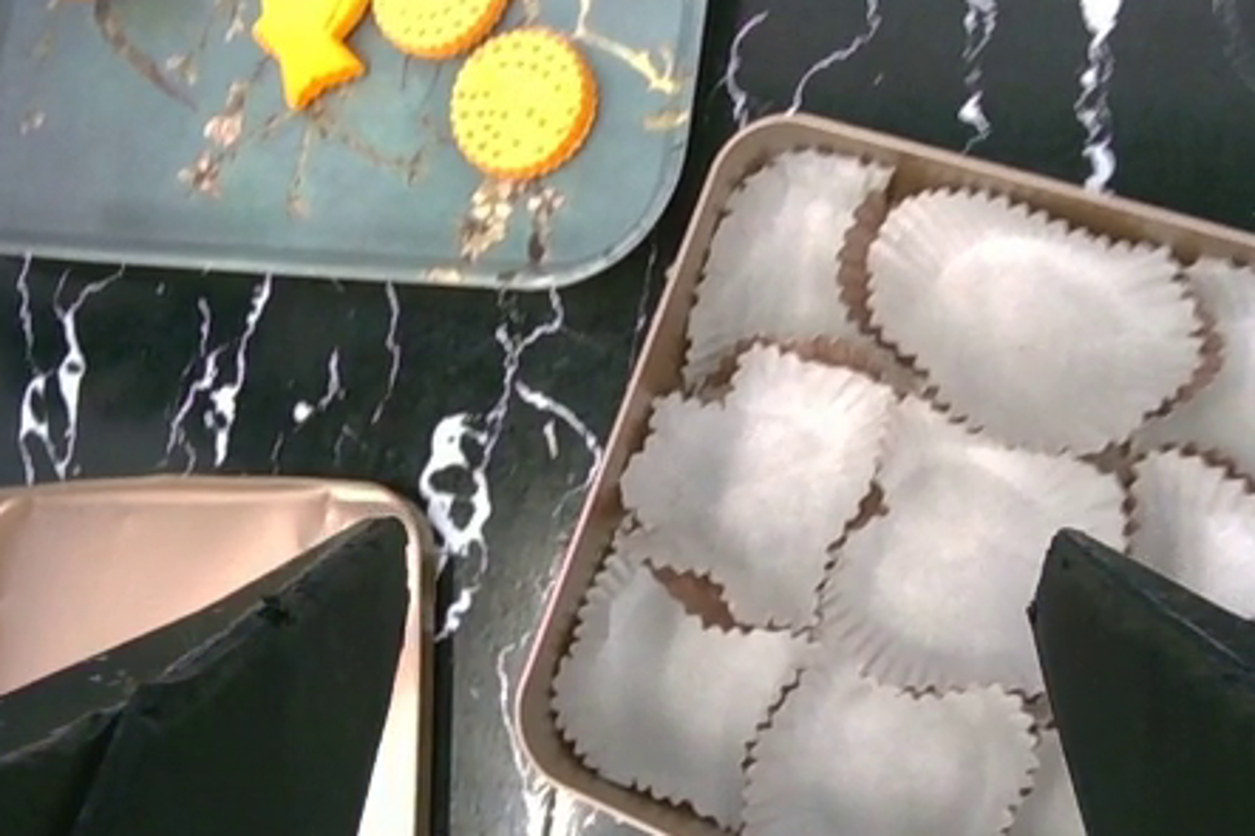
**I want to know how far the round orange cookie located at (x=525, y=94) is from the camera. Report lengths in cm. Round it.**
~35 cm.

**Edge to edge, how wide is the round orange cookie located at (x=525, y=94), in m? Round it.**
~0.05 m.

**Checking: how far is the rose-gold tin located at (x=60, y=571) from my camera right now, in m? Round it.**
~0.38 m.

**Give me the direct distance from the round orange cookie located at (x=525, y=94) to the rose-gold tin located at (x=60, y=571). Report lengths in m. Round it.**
~0.23 m.

